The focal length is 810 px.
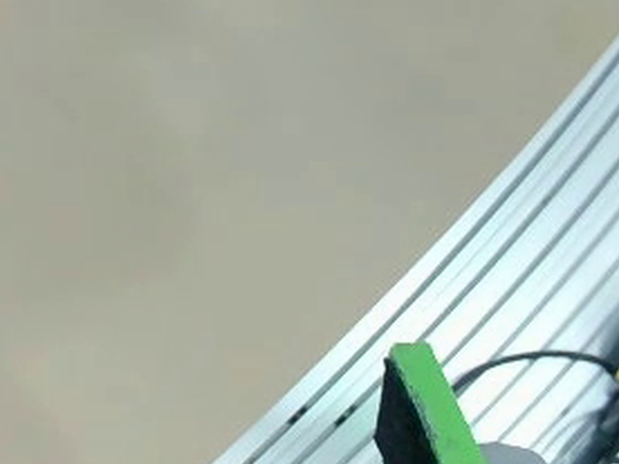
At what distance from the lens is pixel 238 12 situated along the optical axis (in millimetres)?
508

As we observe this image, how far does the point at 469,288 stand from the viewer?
68.3 centimetres

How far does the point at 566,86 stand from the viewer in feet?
1.729

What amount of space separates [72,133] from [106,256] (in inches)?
3.30

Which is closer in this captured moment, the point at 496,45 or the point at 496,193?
the point at 496,45

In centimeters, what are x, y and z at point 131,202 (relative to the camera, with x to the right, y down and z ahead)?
(-11.5, -1.8, 51.8)

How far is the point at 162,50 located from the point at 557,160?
1.161ft

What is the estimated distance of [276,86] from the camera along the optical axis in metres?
0.515

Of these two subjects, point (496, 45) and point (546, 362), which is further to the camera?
point (546, 362)

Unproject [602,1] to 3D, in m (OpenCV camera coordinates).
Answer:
(0.206, -0.151, 0.523)

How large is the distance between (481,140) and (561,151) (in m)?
0.179

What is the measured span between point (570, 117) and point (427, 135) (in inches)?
8.30

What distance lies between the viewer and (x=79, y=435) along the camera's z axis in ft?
1.750

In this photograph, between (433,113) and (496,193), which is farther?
(496,193)

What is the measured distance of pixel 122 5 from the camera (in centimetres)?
50.2

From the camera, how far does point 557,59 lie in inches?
20.66

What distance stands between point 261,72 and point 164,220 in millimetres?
114

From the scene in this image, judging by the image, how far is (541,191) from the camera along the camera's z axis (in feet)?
2.222

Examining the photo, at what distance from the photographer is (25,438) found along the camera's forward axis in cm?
53.2

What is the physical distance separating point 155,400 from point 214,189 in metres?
0.147

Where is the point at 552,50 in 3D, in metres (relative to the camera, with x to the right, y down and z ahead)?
(0.166, -0.117, 0.524)
